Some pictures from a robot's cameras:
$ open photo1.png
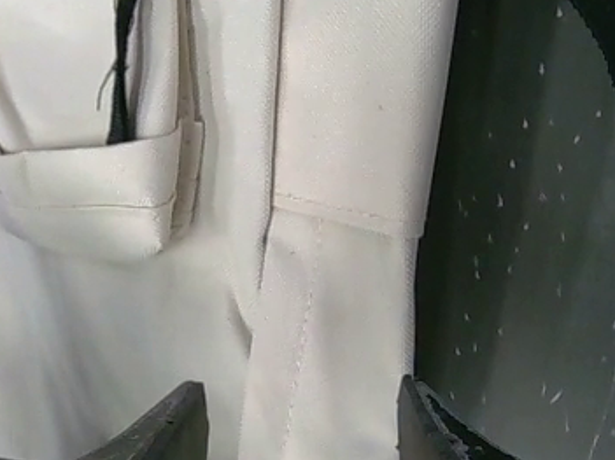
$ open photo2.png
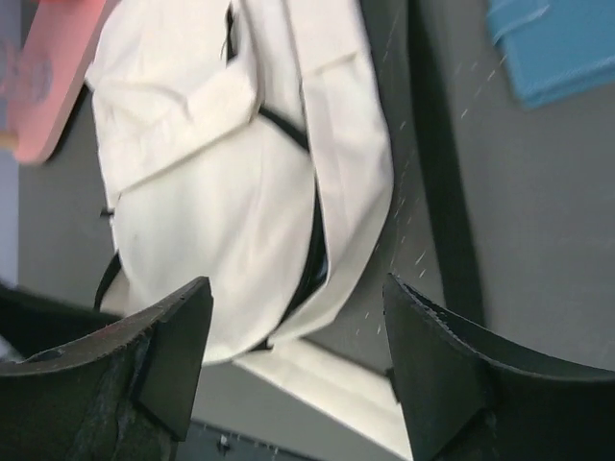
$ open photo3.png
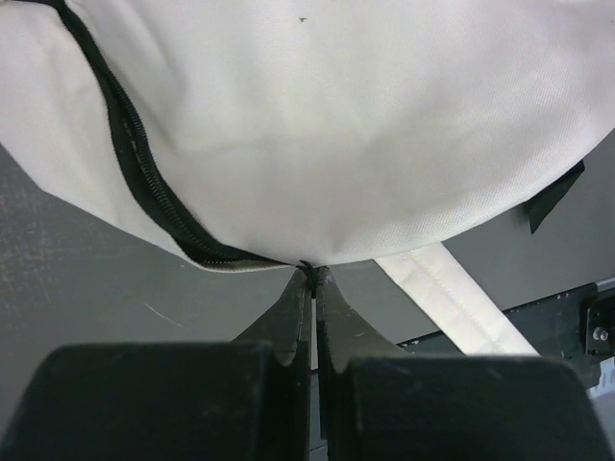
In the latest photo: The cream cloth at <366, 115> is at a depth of 175 mm.
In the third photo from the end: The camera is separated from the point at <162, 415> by 117 mm.
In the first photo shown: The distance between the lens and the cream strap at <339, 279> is 189 mm.
